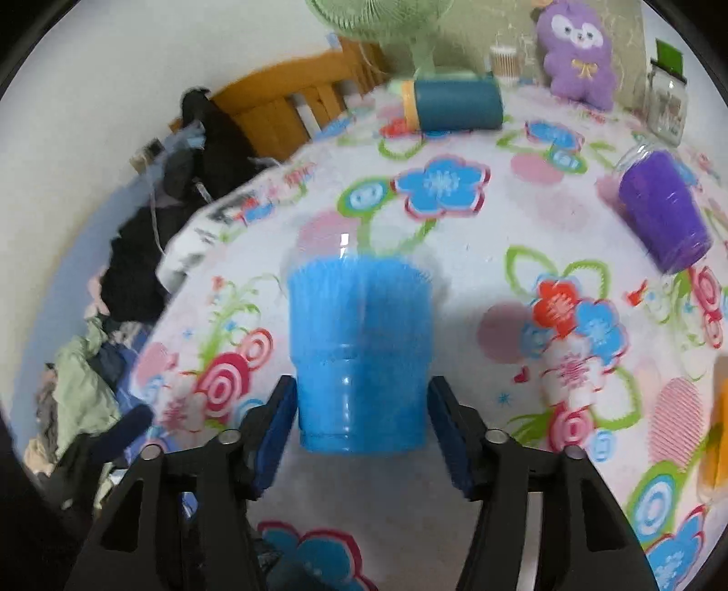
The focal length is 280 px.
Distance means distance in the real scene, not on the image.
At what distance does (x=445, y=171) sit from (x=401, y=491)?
24.4 cm

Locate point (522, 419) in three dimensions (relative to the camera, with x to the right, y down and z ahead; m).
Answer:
(0.078, 0.053, 0.113)

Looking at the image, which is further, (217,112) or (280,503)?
(217,112)

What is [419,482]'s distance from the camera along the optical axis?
113 millimetres

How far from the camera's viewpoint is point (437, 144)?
0.822 ft

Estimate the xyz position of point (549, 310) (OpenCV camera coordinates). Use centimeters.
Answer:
(10.7, 0.0, 13.4)

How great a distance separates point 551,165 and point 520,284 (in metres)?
0.151

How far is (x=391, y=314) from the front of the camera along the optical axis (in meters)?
0.096

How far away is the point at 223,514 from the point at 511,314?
15.6 cm

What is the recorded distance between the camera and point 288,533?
113mm

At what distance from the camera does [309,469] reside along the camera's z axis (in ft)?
0.430

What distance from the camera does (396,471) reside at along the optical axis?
119mm

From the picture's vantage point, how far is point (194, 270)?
0.263 metres

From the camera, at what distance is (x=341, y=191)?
0.814 ft

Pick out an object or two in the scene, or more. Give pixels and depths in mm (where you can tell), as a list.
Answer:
- purple cup [662,213]
- dark teal can [455,108]: 228 mm
- purple stuffed toy [575,49]
- flowery tablecloth [451,494]: 105 mm
- blue cup [359,358]: 93 mm

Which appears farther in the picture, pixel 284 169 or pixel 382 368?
pixel 284 169

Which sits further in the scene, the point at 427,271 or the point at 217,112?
the point at 217,112

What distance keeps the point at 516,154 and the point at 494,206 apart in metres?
0.093
